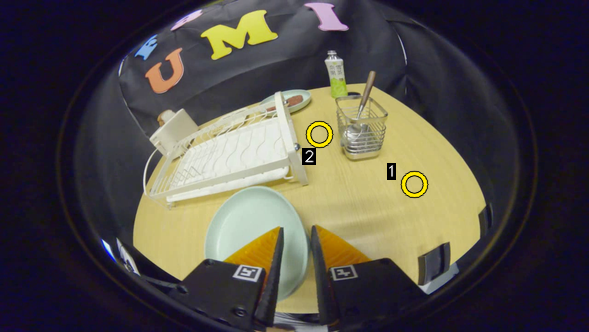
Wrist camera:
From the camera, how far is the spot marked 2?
348 mm
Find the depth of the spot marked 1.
203 mm
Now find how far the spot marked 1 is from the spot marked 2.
249 mm
